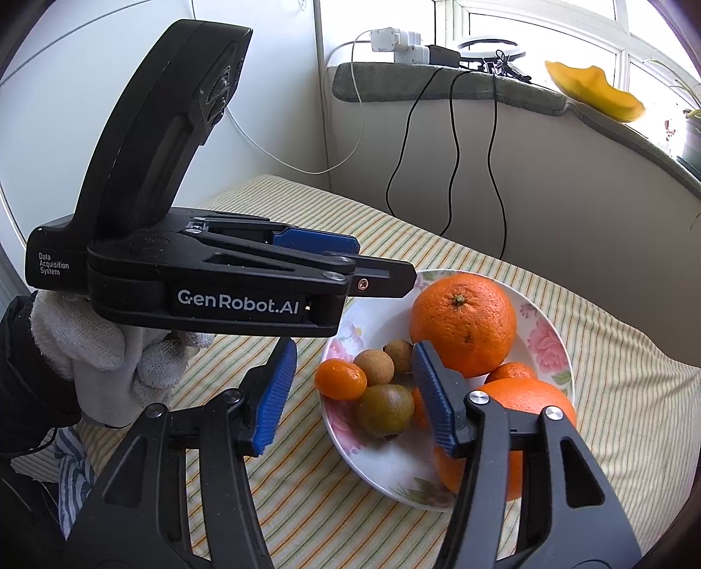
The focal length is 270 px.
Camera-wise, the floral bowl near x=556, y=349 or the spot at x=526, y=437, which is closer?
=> It's the spot at x=526, y=437.
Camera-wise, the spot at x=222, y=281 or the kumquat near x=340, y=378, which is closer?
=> It's the spot at x=222, y=281.
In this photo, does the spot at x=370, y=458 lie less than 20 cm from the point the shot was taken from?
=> Yes.
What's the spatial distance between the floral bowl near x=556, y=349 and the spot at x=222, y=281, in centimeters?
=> 21.5 cm or so.
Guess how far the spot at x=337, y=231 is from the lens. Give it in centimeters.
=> Close to 31.3 cm.
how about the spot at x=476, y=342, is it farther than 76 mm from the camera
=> Yes.
